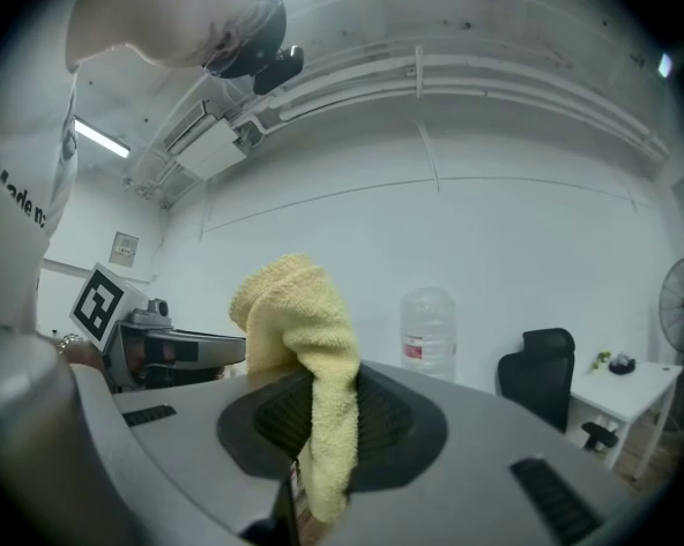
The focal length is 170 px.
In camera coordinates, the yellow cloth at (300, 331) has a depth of 9.2 centimetres.
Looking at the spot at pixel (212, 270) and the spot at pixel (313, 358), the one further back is the spot at pixel (212, 270).
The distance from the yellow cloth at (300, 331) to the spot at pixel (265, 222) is 157.5 centimetres.
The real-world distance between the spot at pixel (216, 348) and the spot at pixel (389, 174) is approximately 135.3 centimetres.
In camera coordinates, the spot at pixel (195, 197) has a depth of 211.1 centimetres.
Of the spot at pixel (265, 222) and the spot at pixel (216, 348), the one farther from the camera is the spot at pixel (265, 222).
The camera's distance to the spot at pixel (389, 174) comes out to 114.6 centimetres.
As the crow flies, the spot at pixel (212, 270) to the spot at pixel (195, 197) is 153.0 centimetres.
